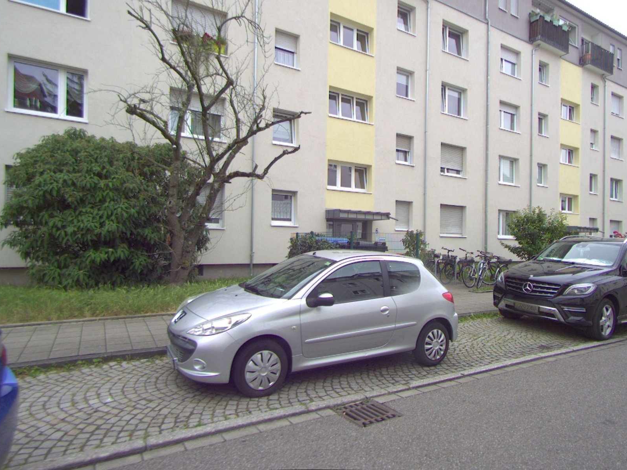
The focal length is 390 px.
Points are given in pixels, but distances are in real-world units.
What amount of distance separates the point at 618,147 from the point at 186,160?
29682 millimetres

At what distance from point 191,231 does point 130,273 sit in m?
1.61

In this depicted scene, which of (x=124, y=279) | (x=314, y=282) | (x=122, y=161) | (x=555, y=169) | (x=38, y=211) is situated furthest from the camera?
(x=555, y=169)

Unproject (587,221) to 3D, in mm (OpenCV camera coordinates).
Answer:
(17794, -872, 24884)

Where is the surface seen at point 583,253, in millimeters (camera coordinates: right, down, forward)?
(6636, 437, 9406)

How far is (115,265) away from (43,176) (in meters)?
2.27

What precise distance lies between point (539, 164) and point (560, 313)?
18.5 meters

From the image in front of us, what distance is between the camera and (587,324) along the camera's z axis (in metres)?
6.72

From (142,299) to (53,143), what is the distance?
4.11 metres

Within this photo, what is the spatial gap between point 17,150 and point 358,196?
10912 millimetres

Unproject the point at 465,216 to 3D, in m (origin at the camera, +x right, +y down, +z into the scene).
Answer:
(7.38, -0.86, 18.67)

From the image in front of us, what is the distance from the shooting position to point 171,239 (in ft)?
29.0

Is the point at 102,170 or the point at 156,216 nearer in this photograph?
the point at 102,170

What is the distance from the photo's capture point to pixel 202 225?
10.7m

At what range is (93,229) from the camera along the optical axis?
7.84 metres

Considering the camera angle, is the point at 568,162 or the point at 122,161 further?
the point at 568,162

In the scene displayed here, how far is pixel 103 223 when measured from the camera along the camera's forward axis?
25.7 feet

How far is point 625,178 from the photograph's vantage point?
88.9ft

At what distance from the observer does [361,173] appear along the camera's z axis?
52.8ft

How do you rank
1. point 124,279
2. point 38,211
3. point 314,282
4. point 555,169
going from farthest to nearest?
point 555,169 → point 124,279 → point 38,211 → point 314,282

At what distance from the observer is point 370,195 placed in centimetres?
1576

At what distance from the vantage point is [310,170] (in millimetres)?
14404
